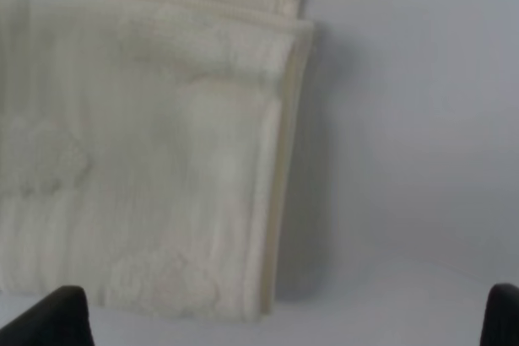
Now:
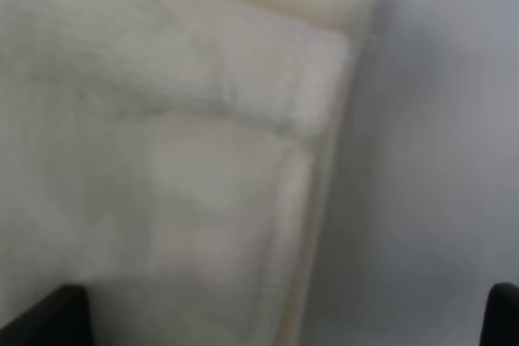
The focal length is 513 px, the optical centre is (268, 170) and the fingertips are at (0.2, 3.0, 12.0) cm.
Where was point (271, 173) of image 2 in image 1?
[256, 111]
